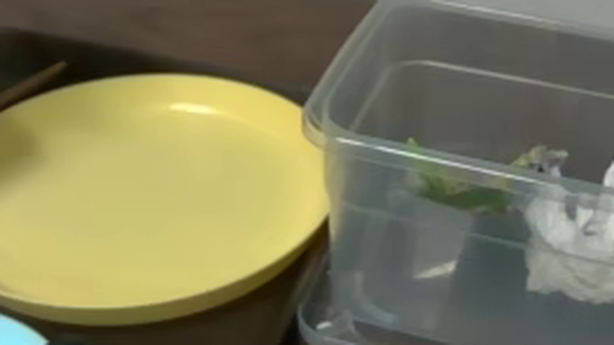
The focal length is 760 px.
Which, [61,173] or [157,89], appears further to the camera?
[157,89]

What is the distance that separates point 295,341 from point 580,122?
17.1cm

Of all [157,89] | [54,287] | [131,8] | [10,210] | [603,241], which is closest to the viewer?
[603,241]

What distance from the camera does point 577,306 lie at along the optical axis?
0.910 ft

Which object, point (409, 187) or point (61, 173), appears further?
point (61, 173)

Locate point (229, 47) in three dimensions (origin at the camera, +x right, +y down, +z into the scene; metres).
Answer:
(-0.051, -0.088, 0.546)

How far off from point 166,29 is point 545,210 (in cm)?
38.1

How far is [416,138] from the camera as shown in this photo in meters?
0.380

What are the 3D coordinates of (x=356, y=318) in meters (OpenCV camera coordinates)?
(0.022, 0.061, 0.326)

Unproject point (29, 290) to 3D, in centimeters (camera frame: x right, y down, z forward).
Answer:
(-11.1, 4.8, 34.5)

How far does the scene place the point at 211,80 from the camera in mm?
454

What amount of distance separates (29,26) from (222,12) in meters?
0.131

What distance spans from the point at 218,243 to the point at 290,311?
0.056 m

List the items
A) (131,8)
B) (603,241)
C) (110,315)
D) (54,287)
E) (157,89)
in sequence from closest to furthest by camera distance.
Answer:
1. (603,241)
2. (110,315)
3. (54,287)
4. (157,89)
5. (131,8)

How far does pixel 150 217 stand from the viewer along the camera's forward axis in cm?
38.4

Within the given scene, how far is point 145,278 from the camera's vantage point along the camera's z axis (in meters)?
0.348

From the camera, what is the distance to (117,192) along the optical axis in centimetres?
39.9

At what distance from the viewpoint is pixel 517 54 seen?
0.353 metres

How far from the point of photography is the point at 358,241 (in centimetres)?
29.7

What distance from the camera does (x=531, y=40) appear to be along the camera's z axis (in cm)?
34.9

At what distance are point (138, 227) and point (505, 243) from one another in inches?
7.19

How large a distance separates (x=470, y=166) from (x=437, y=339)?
0.096m
